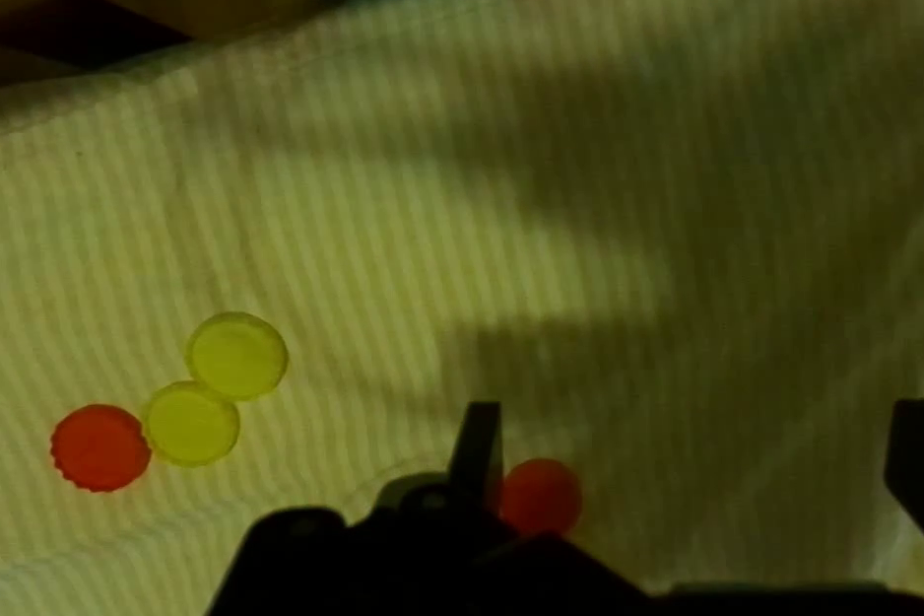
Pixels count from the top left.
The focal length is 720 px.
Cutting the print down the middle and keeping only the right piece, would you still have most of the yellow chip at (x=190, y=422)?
no
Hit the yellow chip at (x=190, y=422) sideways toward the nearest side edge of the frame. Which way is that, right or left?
left
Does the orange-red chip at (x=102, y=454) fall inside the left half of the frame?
yes
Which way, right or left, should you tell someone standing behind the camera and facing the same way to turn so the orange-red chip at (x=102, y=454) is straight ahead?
left
